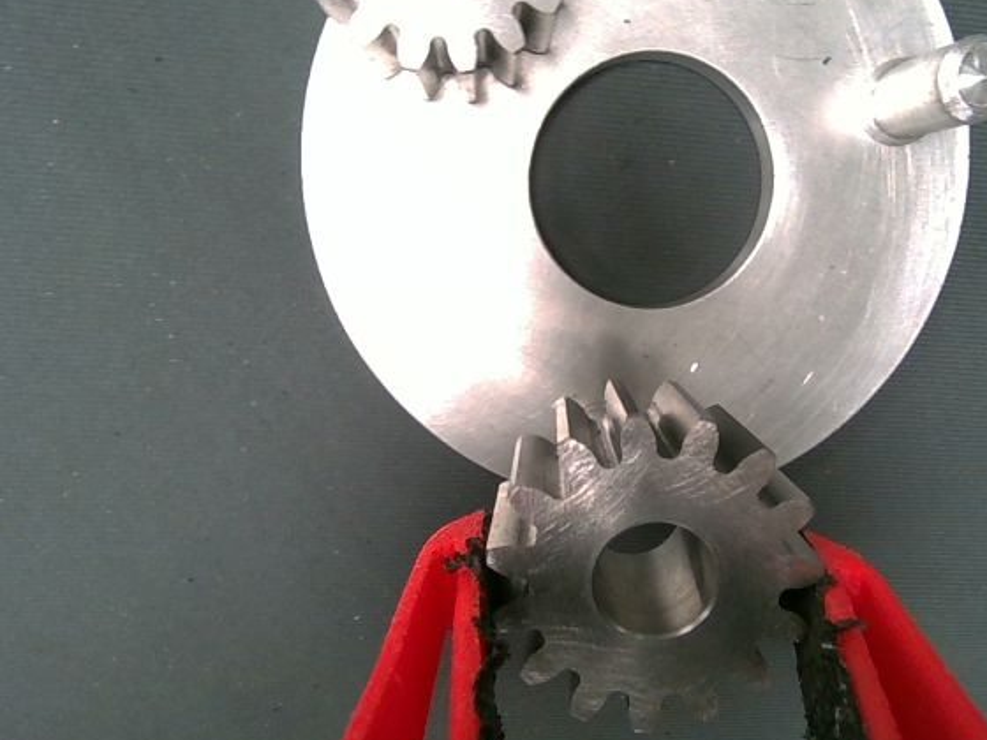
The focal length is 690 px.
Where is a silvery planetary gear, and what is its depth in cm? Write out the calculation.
Pixel: (682, 499)
Opposite edges: (544, 680), (745, 431)
Size in the image = √((745 − 544)² + (680 − 431)²) = 320 px
True size ≈ 4.0 cm
Depth = focal length × true size / size in the image = 690 × 4.0 / 320 = 8.6 cm
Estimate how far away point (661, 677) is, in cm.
8.5
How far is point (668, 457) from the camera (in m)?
0.08
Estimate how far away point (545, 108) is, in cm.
13.3
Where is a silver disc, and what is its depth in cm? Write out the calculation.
Pixel: (452, 296)
Opposite edges: (309, 221), (964, 193)
Size in the image = √((964 − 309)² + (221 − 193)²) = 656 px
True size ≈ 13.6 cm
Depth = focal length × true size / size in the image = 690 × 13.6 / 656 = 14.3 cm
